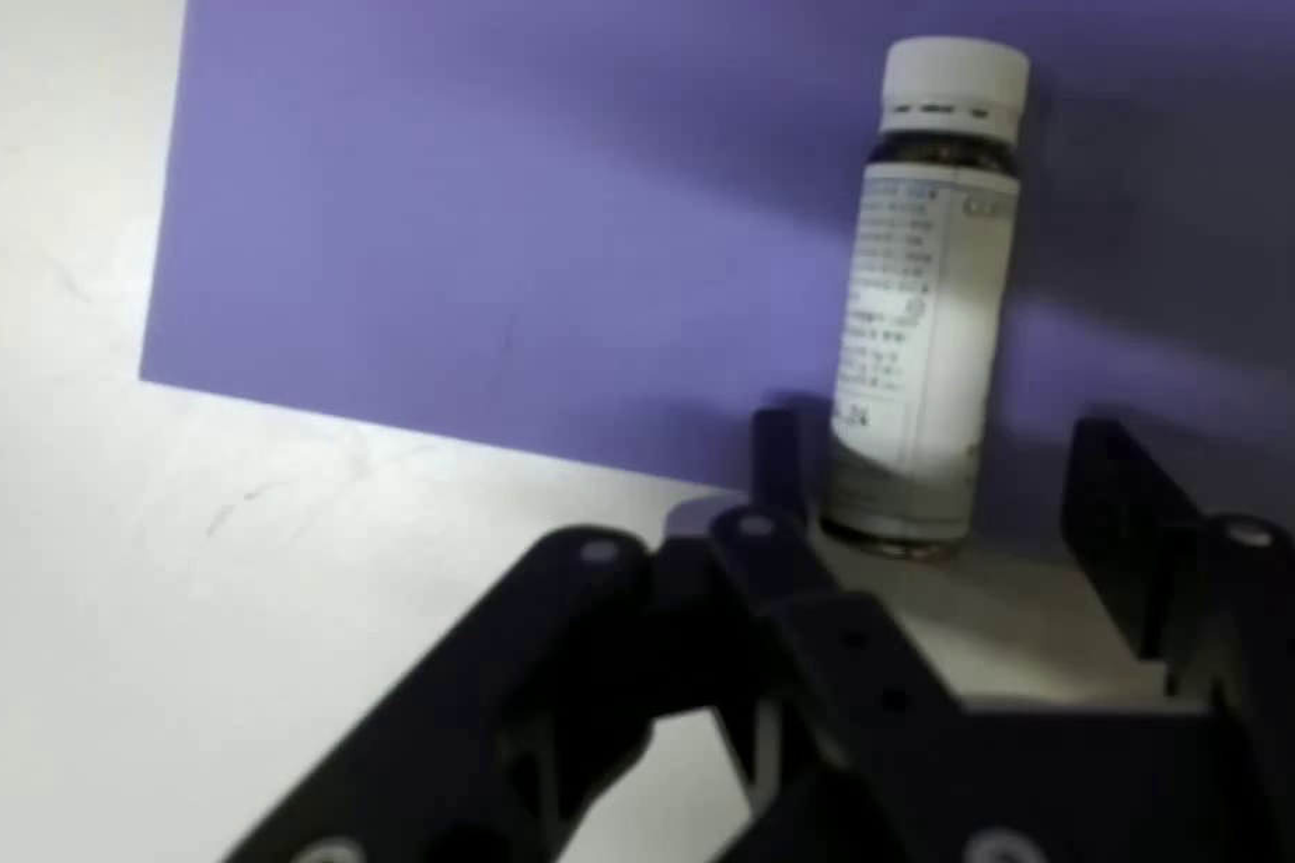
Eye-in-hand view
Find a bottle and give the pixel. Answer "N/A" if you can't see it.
(924, 317)
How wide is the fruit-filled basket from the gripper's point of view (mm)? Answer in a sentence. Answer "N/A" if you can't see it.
N/A
